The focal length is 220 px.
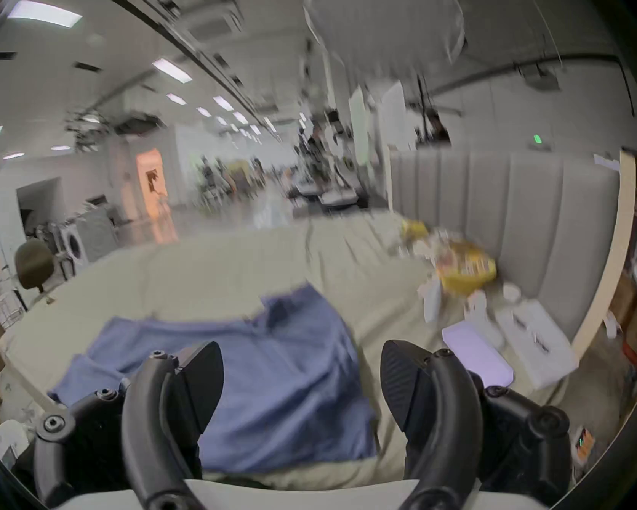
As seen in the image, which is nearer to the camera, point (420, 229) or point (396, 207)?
point (420, 229)

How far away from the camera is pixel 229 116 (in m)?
5.935

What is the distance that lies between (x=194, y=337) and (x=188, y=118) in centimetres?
812.4

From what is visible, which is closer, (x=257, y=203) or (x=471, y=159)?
(x=471, y=159)

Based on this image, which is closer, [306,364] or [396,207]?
[306,364]

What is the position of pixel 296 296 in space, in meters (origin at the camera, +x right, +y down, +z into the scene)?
(-0.053, 0.101, 0.517)

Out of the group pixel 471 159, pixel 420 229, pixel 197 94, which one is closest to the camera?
pixel 471 159

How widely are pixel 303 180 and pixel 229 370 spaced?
4163 mm

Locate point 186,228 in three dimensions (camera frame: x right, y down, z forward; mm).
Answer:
(-2793, -557, 3984)

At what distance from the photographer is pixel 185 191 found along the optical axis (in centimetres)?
616.3

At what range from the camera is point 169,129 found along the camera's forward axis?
17.389ft

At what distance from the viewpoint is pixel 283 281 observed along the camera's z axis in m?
0.611

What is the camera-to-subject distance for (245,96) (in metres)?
5.866

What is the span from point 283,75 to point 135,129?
211.87 inches

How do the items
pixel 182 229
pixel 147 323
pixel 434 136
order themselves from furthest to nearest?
pixel 182 229 → pixel 434 136 → pixel 147 323

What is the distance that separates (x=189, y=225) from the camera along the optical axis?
414.7 centimetres

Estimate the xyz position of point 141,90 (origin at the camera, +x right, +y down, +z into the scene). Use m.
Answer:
(-5.863, -5.564, 4.131)

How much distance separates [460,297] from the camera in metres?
0.455

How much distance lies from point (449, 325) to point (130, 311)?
843 millimetres

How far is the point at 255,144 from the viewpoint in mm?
6469

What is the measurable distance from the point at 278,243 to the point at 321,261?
273mm

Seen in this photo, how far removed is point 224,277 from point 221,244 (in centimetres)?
36.9

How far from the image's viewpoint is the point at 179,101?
200.72 inches
